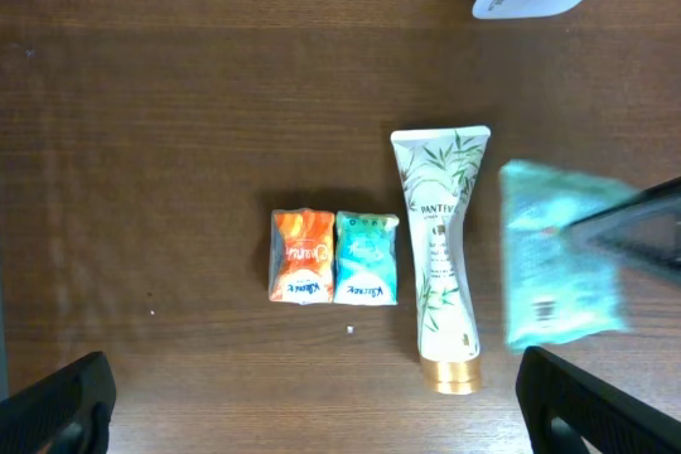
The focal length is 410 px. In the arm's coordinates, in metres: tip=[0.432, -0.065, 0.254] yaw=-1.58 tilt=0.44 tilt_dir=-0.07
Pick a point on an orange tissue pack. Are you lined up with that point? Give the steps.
Orange tissue pack: pixel (302, 240)
Where the gripper would land: (310, 264)
Gap right in the image ≈ -0.006 m
Gap up in the image ≈ 0.020 m
Image right, in the arm's axes = (cos(yaw), sin(yaw)) = (cos(-1.58), sin(-1.58)) = (-0.009, -1.000)
Image up, in the arm's axes = (-sin(yaw), cos(yaw)) = (1.000, -0.009)
Move = gap right × image right + gap up × image up = -0.006 × (-0.009, -1.000) + 0.020 × (1.000, -0.009) = (0.020, 0.006) m
Target = tip + move = (0.432, -0.065) + (0.020, 0.006) = (0.452, -0.059) m
Length of the move = √(0.020² + 0.006²) = 0.021 m
Lined up (within 0.02 m)? 0.021 ≥ 0.02, so no
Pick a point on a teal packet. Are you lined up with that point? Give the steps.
Teal packet: pixel (366, 231)
Where the gripper would land: (310, 264)
Gap right in the image ≈ 0.045 m
Gap up in the image ≈ 0.027 m
Image right, in the arm's axes = (cos(yaw), sin(yaw)) = (cos(-1.58), sin(-1.58)) = (-0.009, -1.000)
Image up, in the arm's axes = (-sin(yaw), cos(yaw)) = (1.000, -0.009)
Move = gap right × image right + gap up × image up = 0.045 × (-0.009, -1.000) + 0.027 × (1.000, -0.009) = (0.027, -0.045) m
Target = tip + move = (0.432, -0.065) + (0.027, -0.045) = (0.459, -0.110) m
Length of the move = √(0.027² + (-0.045)²) = 0.052 m
Lined up (within 0.02 m)? 0.052 ≥ 0.02, so no
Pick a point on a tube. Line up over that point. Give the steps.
Tube: pixel (439, 153)
Where the gripper would land: (310, 264)
Gap right in the image ≈ 0.101 m
Gap up in the image ≈ 0.089 m
Image right, in the arm's axes = (cos(yaw), sin(yaw)) = (cos(-1.58), sin(-1.58)) = (-0.009, -1.000)
Image up, in the arm's axes = (-sin(yaw), cos(yaw)) = (1.000, -0.009)
Move = gap right × image right + gap up × image up = 0.101 × (-0.009, -1.000) + 0.089 × (1.000, -0.009) = (0.088, -0.102) m
Target = tip + move = (0.432, -0.065) + (0.088, -0.102) = (0.520, -0.167) m
Length of the move = √(0.088² + (-0.102)²) = 0.135 m
Lined up to begin with (within 0.02 m)? 0.135 ≥ 0.02, so no
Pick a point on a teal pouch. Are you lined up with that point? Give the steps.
Teal pouch: pixel (563, 294)
Where the gripper would land: (310, 264)
Gap right in the image ≈ 0.203 m
Gap up in the image ≈ -0.022 m
Image right, in the arm's axes = (cos(yaw), sin(yaw)) = (cos(-1.58), sin(-1.58)) = (-0.009, -1.000)
Image up, in the arm's axes = (-sin(yaw), cos(yaw)) = (1.000, -0.009)
Move = gap right × image right + gap up × image up = 0.203 × (-0.009, -1.000) + (-0.022) × (1.000, -0.009) = (-0.024, -0.203) m
Target = tip + move = (0.432, -0.065) + (-0.024, -0.203) = (0.408, -0.268) m
Length of the move = √((-0.024)² + (-0.203)²) = 0.204 m
Lined up (within 0.02 m)? 0.204 ≥ 0.02, so no
